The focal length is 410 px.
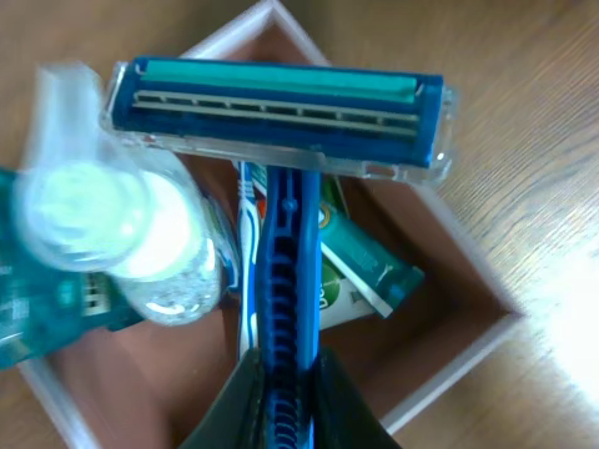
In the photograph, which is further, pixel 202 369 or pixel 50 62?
pixel 50 62

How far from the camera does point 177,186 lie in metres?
0.150

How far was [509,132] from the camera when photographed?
0.284m

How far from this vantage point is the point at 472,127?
11.20 inches

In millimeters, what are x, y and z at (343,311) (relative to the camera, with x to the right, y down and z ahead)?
(26, 51, 238)

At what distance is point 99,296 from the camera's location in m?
0.174

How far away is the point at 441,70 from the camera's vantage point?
0.951 ft

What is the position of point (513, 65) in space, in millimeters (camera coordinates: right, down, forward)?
(153, -114, 290)

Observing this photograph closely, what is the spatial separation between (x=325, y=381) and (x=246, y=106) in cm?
5.0

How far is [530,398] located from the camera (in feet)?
0.858

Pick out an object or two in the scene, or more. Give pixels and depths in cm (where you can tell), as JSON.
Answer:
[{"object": "container", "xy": [461, 267], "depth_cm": 20.5}, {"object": "green packet", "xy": [357, 267], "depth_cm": 22.9}, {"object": "toothbrush", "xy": [248, 251]}, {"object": "blue razor", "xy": [286, 119], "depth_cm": 6.2}, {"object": "white cap", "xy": [161, 255], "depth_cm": 14.7}, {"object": "teal packet", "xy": [11, 317], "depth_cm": 13.6}]

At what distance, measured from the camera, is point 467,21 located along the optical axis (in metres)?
0.295

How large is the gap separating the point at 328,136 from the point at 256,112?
1.2 centimetres

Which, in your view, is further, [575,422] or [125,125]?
[575,422]

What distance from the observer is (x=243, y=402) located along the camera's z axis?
67 mm

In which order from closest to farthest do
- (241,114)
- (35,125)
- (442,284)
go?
(241,114) < (442,284) < (35,125)

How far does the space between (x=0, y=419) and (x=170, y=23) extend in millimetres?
296

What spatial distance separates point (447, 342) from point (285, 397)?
0.148 meters
